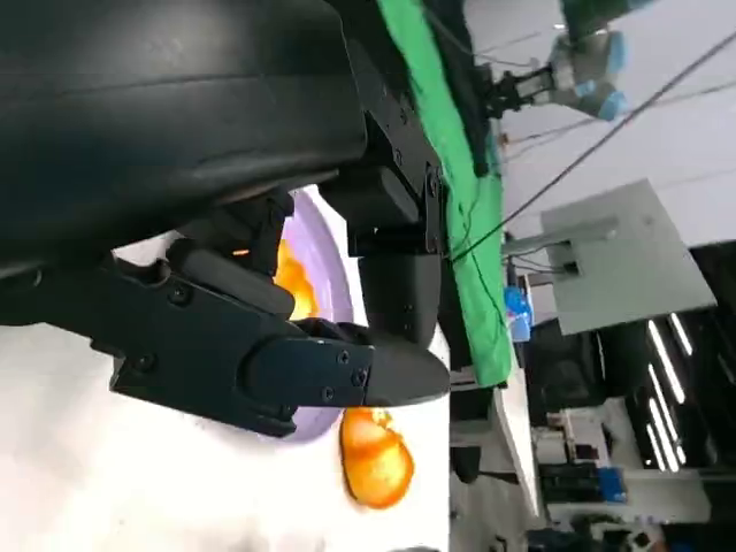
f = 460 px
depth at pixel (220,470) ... 25.9 cm.
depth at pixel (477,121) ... 96.4 cm.
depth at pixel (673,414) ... 449.5 cm.
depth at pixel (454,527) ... 252.7 cm.
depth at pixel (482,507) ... 310.1 cm.
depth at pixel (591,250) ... 126.2 cm.
